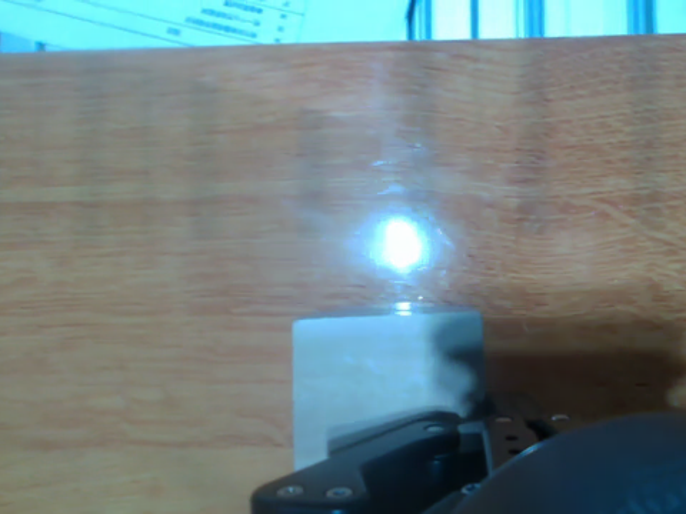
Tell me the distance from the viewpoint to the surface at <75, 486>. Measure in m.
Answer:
0.273 metres.
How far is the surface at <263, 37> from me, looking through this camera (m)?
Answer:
0.273 metres.
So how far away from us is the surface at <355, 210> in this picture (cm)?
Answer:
26.5 centimetres.
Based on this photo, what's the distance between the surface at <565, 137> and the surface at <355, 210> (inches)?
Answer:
3.6 inches.
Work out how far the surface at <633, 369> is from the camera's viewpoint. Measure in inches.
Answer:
9.8 inches.
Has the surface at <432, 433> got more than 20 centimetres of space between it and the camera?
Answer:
No.
